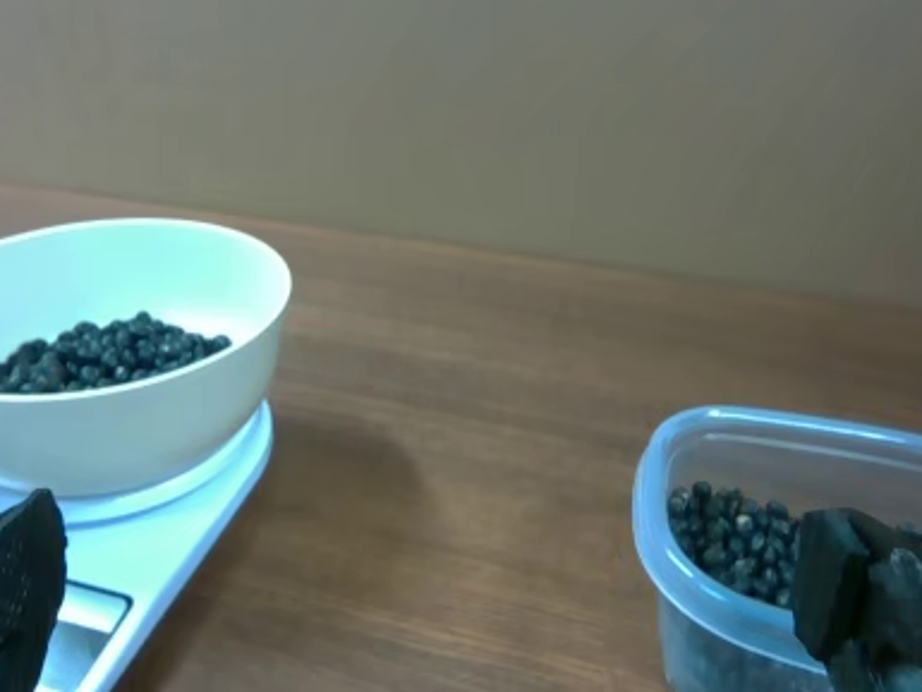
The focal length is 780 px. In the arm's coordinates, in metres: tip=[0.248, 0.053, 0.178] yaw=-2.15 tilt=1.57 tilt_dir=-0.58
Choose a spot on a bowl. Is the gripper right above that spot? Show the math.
Bowl: at (96, 441)
Going straight down, the gripper lands: below the picture
Gap right in the picture ≈ -0.123 m
Gap up in the picture ≈ 0.156 m
Picture right, in the arm's axes = (cos(yaw), sin(yaw)) = (cos(-2.15), sin(-2.15)) = (-0.547, -0.837)
Picture up, in the arm's axes = (-sin(yaw), cos(yaw)) = (0.837, -0.547)
Move = gap right × picture right + gap up × picture up = -0.123 × (-0.547, -0.837) + 0.156 × (0.837, -0.547) = (0.198, 0.018) m
New position = tip + move = (0.248, 0.053) + (0.198, 0.018) = (0.446, 0.071) m
Length of the move = √(0.198² + 0.018²) = 0.199 m
Lined up (within 0.02 m)? 0.199 ≥ 0.02, so no
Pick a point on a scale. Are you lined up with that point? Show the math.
Scale: at (144, 532)
Going straight down, the gripper lands: below the picture
Gap right in the picture ≈ -0.116 m
Gap up in the picture ≈ 0.169 m
Picture right, in the arm's axes = (cos(yaw), sin(yaw)) = (cos(-2.15), sin(-2.15)) = (-0.547, -0.837)
Picture up, in the arm's axes = (-sin(yaw), cos(yaw)) = (0.837, -0.547)
Move = gap right × picture right + gap up × picture up = -0.116 × (-0.547, -0.837) + 0.169 × (0.837, -0.547) = (0.205, 0.005) m
New position = tip + move = (0.248, 0.053) + (0.205, 0.005) = (0.453, 0.058) m
Length of the move = √(0.205² + 0.005²) = 0.205 m
Lined up (within 0.02 m)? 0.205 ≥ 0.02, so no
